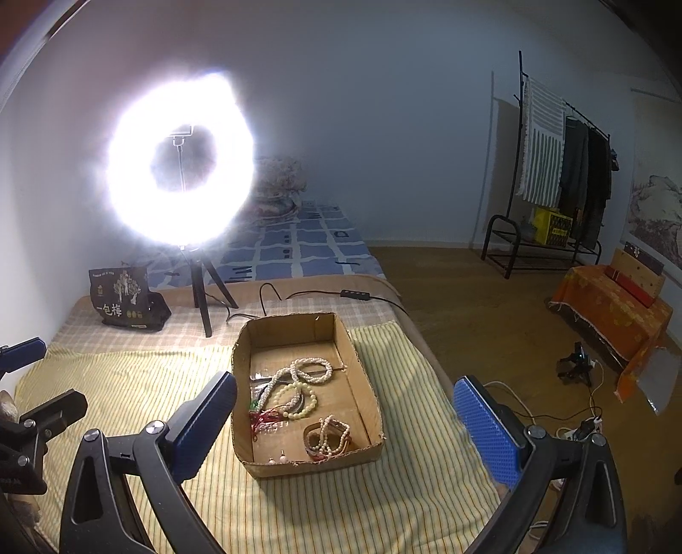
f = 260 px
Question: Give me the direct distance from the cardboard box at pixel (371, 404) to the bed at pixel (127, 375). No need to be exact.
Answer: 447 millimeters

Question: How far is the surface at (484, 337) to the jewelry at pixel (294, 391)? No need to be exact.
Answer: 962 millimeters

Question: Where along the depth axis is the jewelry at pixel (294, 391), counting from the camera? No need to be exact.
Answer: 378 millimeters

Question: What's the z-distance of the bed at pixel (127, 375) from the camera? No need to be exact.
Answer: 355 millimeters

Question: The cardboard box at pixel (371, 404) — depth? No need to be exact.
Answer: 315 millimeters

Question: Which is nearer in depth, the surface at (484, 337) or the surface at (163, 425)?
Answer: the surface at (163, 425)

Question: Which one is less deep in the scene, the surface at (248, 467) or the surface at (258, 340)?
Answer: the surface at (248, 467)

